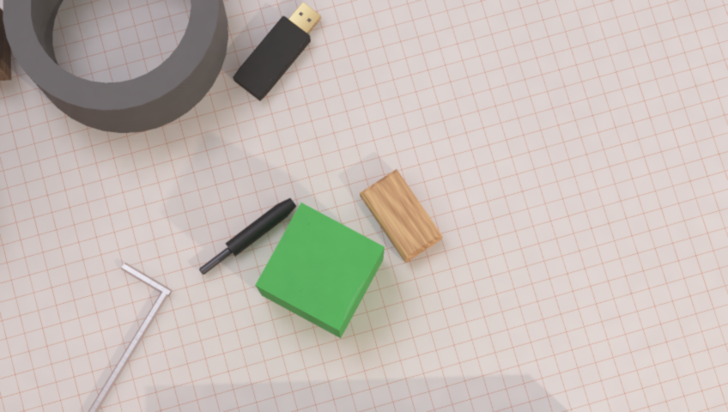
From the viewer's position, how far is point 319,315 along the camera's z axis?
2.132ft

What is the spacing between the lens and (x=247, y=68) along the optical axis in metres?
0.706

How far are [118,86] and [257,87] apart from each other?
7.4cm

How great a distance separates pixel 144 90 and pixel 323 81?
97 mm

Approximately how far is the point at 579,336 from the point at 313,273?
13.8 centimetres

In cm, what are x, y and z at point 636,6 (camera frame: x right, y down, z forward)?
(13.9, -10.2, 72.1)

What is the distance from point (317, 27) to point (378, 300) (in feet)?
0.468

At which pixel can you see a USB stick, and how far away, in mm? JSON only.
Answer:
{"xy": [276, 51], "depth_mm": 708}

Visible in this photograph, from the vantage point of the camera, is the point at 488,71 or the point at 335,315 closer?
the point at 335,315

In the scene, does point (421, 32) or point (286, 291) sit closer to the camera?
point (286, 291)

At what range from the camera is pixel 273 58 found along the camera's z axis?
2.320 feet

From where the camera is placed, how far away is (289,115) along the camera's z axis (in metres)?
0.712

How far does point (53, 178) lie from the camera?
70.6cm

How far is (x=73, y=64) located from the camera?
0.716m

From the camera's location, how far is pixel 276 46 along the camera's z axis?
2.324 feet

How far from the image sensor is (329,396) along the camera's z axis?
0.687 metres

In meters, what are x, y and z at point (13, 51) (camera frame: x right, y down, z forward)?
(-0.165, -0.073, 0.668)

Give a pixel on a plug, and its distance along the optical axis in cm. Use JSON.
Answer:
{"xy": [252, 233], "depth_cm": 69.3}
